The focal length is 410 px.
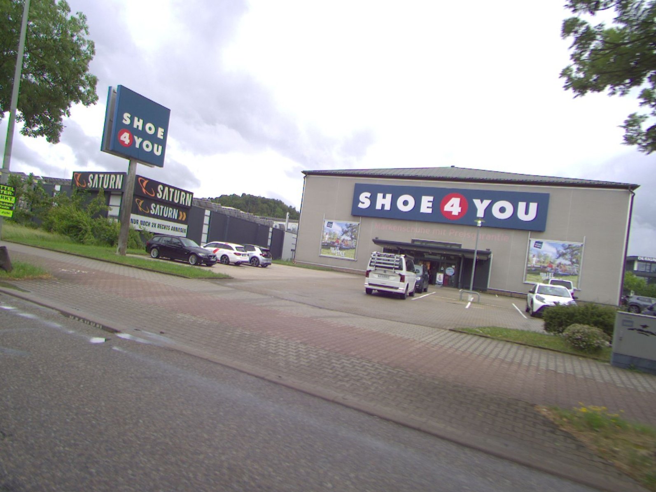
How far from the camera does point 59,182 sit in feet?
149

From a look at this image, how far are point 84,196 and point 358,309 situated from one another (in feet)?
107

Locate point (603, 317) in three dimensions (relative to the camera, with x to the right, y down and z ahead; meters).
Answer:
(6.71, 1.70, 10.31)

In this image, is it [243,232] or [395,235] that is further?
[243,232]

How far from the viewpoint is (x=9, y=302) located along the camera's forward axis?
24.5ft

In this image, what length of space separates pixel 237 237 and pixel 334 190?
14671 mm

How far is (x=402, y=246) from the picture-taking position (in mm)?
36703

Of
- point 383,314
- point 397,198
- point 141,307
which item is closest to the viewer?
point 141,307

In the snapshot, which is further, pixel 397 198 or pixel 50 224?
pixel 397 198

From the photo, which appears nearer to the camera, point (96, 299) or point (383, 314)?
point (96, 299)

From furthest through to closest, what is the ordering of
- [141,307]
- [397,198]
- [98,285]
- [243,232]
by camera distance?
[243,232] > [397,198] > [98,285] > [141,307]

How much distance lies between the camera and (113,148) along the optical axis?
60.9 ft

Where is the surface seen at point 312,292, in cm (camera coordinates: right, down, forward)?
(-65, 182, 1625)

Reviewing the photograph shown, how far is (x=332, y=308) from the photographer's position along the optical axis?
41.2ft

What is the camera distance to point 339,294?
17151 mm

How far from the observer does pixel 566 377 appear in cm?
721

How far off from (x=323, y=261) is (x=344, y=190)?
25.7 feet

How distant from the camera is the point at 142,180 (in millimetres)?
35304

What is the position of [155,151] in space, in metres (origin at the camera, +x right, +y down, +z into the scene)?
(-8.96, -4.68, 20.67)

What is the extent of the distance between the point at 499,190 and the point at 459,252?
325 inches

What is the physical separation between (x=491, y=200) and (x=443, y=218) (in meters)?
4.49

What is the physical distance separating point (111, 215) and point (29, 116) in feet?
72.9

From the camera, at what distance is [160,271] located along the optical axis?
51.8 ft
